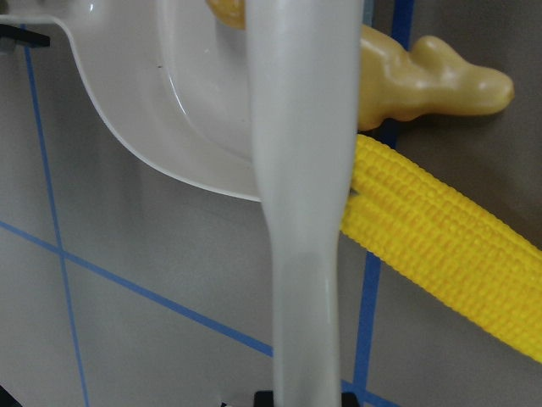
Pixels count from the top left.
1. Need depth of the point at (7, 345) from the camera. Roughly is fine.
72 centimetres
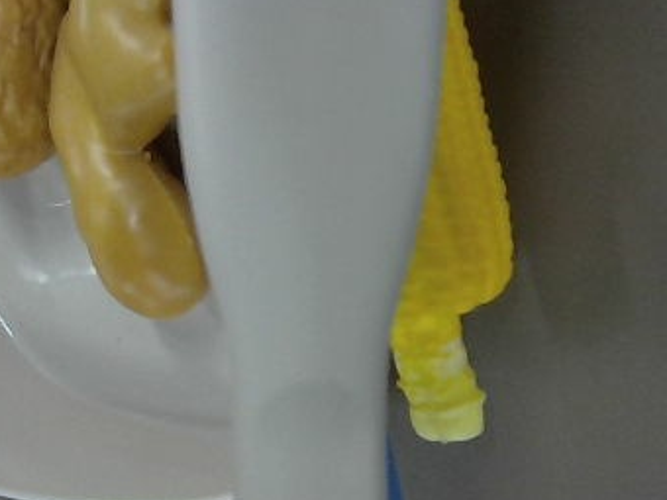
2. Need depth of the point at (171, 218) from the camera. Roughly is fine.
24 centimetres
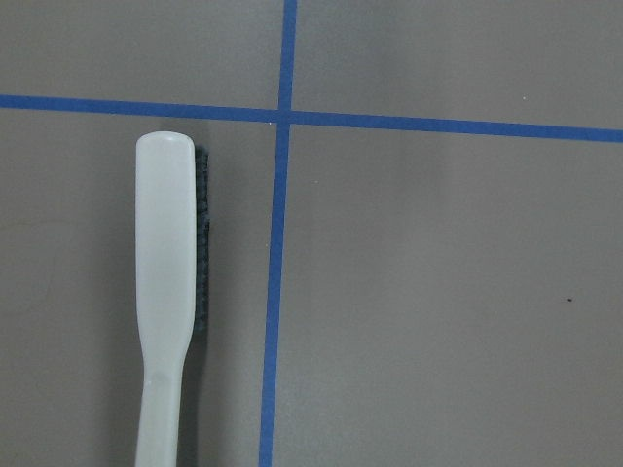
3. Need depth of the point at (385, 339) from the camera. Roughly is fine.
35 centimetres
